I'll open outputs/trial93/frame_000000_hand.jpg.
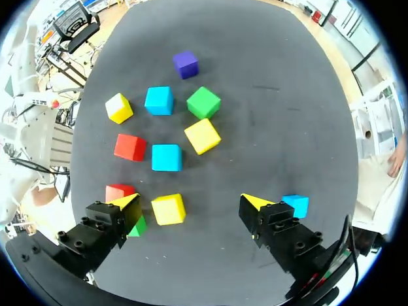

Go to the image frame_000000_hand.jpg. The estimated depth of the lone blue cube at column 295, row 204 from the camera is 5.7 inches.
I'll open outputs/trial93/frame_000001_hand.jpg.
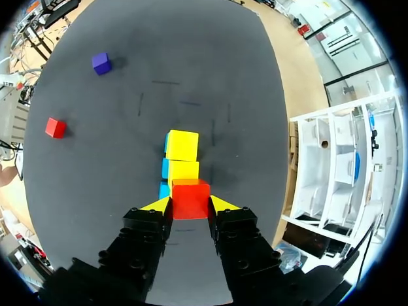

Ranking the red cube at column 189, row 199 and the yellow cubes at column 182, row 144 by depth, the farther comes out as the yellow cubes.
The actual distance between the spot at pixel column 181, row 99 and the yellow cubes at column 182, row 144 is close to 4.9 inches.
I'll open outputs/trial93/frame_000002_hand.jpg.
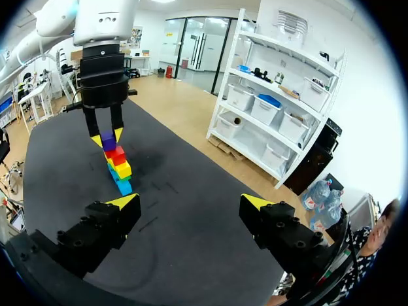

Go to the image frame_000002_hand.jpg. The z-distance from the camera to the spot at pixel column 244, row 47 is 53.9 inches.
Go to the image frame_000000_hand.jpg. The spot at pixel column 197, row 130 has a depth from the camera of 6.0 inches.
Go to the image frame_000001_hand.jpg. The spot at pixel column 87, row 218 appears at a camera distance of 6.6 inches.
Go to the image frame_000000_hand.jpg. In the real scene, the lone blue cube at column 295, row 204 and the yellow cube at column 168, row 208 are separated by 6.3 inches, point to point.
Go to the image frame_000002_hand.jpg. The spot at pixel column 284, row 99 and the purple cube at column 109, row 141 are 68.7 inches apart.
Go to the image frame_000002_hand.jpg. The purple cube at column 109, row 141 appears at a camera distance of 9.3 inches.
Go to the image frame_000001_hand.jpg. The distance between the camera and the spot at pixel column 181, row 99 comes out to 9.0 inches.
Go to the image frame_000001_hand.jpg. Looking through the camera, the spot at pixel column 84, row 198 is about 6.6 inches away.
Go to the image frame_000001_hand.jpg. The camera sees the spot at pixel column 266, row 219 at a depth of 11.3 inches.
